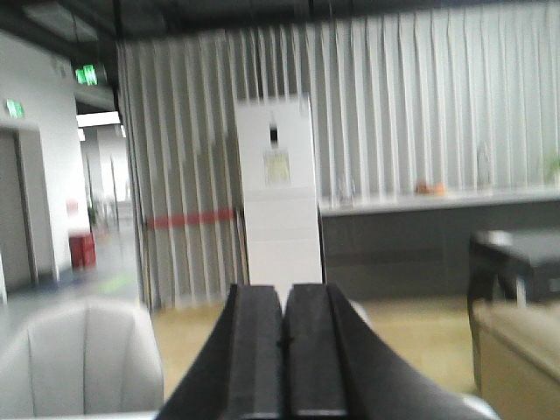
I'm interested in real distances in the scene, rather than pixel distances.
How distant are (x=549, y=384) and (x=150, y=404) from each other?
113.3 centimetres

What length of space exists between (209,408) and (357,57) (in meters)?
4.19

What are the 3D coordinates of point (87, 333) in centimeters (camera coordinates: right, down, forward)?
(-55.4, 39.1, 126.8)

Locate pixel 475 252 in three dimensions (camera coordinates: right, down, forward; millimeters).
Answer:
(1010, 268, 2209)

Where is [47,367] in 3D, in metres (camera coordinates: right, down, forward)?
(-0.643, 0.468, 1.218)

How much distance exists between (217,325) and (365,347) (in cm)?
3.4

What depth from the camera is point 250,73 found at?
161.34 inches

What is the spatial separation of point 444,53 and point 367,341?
14.001 feet

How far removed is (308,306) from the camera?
0.347 feet

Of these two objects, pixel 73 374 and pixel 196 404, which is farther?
pixel 73 374

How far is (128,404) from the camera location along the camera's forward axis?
45.97 inches

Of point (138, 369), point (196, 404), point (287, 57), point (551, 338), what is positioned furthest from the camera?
point (287, 57)

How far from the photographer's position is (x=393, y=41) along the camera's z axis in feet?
12.87

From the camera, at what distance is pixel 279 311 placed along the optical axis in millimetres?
104

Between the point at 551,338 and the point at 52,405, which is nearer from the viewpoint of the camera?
the point at 52,405

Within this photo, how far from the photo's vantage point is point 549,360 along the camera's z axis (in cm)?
127.6

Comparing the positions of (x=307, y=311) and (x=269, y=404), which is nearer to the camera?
(x=269, y=404)

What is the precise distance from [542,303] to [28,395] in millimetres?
1807

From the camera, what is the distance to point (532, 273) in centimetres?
170.8

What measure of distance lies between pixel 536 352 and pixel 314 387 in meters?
1.56

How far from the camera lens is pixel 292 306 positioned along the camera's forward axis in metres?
0.11

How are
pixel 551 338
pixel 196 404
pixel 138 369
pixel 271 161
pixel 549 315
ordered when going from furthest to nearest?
pixel 271 161, pixel 549 315, pixel 551 338, pixel 138 369, pixel 196 404

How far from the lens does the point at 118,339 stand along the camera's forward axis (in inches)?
48.67
